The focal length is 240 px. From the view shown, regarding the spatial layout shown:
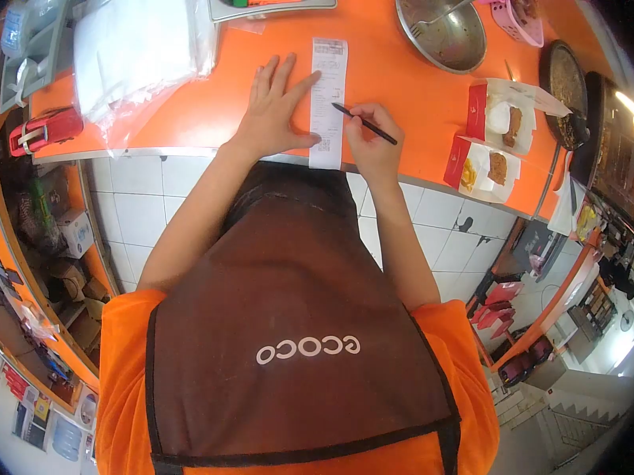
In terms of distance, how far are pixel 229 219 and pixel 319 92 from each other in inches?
10.11

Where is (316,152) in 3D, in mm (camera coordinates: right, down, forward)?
(1, -150, 409)

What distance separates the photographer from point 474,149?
41.3 centimetres

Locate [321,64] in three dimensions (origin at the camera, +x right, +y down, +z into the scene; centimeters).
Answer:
(1.2, -28.3, 32.5)

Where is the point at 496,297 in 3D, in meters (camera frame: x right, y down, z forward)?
(2.302, 0.756, 2.421)

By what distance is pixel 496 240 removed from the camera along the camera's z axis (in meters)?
2.09

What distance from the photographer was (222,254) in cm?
24.2

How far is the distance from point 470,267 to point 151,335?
8.651 feet

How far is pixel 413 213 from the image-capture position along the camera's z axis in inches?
64.54

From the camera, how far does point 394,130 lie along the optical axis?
12.15 inches

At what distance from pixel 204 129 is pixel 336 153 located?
0.38 m

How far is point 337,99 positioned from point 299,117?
74 millimetres

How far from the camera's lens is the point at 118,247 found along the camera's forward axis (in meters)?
1.47

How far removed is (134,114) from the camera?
0.977 feet

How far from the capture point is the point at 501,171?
0.44m

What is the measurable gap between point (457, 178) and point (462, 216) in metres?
1.65

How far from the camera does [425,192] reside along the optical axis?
159.0 centimetres
